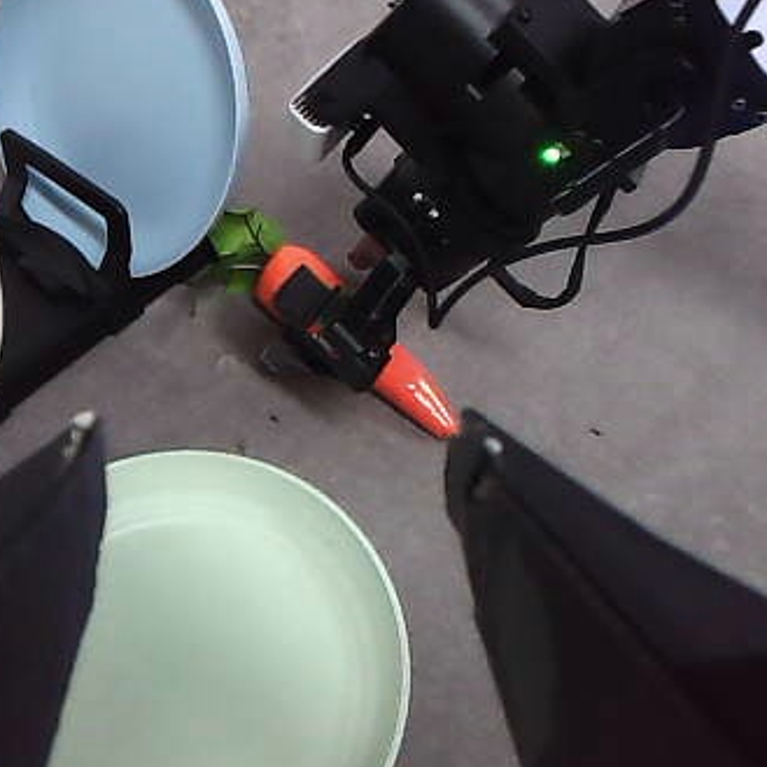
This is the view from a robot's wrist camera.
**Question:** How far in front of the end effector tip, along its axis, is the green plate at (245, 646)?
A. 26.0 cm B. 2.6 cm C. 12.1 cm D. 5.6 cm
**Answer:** A

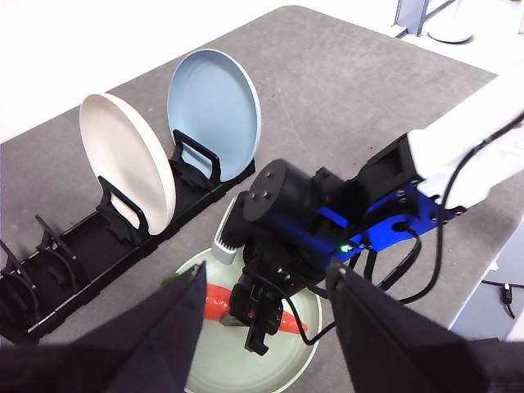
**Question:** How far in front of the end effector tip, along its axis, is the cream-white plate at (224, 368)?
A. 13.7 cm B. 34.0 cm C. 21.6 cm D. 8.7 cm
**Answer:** C

